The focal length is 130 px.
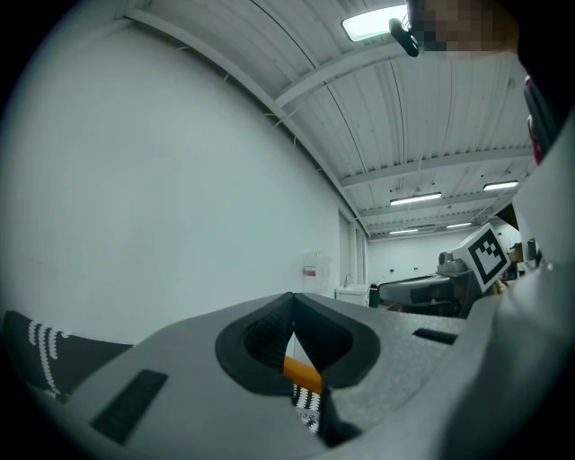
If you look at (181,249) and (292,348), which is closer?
(181,249)

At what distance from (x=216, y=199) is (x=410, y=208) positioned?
14.094 feet

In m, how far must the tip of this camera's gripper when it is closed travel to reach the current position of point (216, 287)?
0.79

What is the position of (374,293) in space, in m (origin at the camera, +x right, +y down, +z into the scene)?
(1.965, 1.538, 2.683)

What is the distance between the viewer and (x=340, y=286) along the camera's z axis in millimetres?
2362

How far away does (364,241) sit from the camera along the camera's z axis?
15.764 feet

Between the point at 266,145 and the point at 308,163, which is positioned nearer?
the point at 266,145

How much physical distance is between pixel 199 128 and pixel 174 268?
2.889 feet

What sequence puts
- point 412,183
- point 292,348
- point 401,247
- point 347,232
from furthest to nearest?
point 401,247 > point 347,232 > point 412,183 > point 292,348

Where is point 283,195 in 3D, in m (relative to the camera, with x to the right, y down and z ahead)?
(-0.062, -0.315, 1.305)

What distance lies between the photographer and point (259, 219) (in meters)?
1.03

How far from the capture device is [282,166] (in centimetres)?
135.4

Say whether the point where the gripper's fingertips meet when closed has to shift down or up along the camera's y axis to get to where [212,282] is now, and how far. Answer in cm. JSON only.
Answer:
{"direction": "down", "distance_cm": 26.4}

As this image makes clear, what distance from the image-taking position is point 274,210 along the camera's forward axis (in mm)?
1182

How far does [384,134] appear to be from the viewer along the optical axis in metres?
1.41

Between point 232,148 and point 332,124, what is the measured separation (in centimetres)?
134.6

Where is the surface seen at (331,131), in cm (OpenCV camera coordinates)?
(55.3, -128.9, 155.7)

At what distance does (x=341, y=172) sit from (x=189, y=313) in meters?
2.78

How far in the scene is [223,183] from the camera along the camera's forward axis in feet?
2.68

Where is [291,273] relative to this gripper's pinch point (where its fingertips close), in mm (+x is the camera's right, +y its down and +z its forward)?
(9, 389, 1149)

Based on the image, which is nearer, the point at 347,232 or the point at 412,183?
the point at 412,183

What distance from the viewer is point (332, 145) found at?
1.79 metres

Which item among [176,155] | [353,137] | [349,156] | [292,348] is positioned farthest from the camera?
[349,156]

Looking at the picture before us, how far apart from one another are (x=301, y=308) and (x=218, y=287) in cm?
80.8

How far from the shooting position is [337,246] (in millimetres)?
2368

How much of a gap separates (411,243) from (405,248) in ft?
1.04

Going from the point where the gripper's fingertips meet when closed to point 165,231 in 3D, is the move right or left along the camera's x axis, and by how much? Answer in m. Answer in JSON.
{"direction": "left", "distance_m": 0.618}
